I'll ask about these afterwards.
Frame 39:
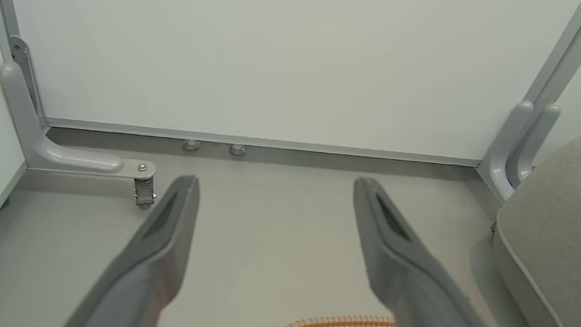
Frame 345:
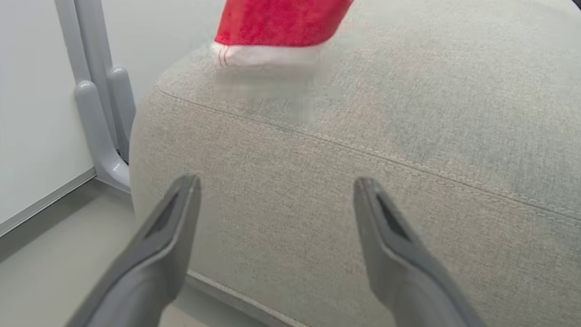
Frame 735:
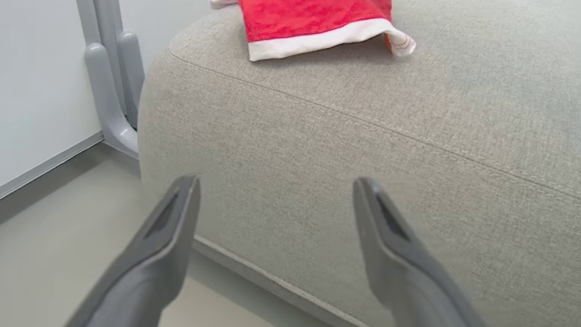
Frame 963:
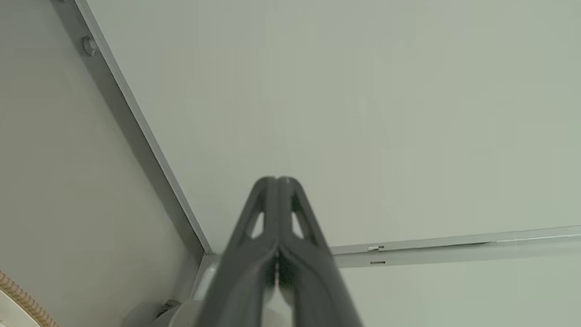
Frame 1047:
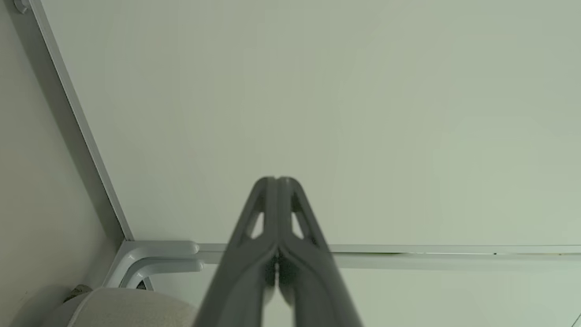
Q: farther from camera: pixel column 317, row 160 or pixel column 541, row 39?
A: pixel column 317, row 160
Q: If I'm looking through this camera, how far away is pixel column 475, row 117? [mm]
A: 673
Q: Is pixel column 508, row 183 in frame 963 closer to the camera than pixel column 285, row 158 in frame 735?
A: no
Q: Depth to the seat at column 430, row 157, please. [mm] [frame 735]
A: 312
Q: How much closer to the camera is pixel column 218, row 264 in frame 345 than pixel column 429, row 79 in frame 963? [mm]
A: 226
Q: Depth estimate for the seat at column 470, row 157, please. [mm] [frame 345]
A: 311
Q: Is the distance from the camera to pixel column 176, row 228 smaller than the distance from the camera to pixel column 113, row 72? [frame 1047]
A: no
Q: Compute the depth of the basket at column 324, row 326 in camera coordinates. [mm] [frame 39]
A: 422
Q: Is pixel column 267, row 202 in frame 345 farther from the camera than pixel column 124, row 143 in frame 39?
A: no
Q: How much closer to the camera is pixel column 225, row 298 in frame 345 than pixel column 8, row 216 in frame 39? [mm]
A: 148
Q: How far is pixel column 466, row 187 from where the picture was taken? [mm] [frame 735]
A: 304
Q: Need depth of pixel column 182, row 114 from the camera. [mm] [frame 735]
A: 390
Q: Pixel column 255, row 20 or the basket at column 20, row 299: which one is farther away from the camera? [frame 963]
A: pixel column 255, row 20
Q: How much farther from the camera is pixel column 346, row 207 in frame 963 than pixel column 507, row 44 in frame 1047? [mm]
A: 222
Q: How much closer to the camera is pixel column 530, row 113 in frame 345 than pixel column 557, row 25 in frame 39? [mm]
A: 372
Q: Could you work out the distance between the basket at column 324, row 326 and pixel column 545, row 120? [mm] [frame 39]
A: 705
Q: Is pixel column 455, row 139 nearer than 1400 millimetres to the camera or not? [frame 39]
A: yes
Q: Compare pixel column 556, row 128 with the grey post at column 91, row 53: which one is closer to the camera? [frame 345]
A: pixel column 556, row 128
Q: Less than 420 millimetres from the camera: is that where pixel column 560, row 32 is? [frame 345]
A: no
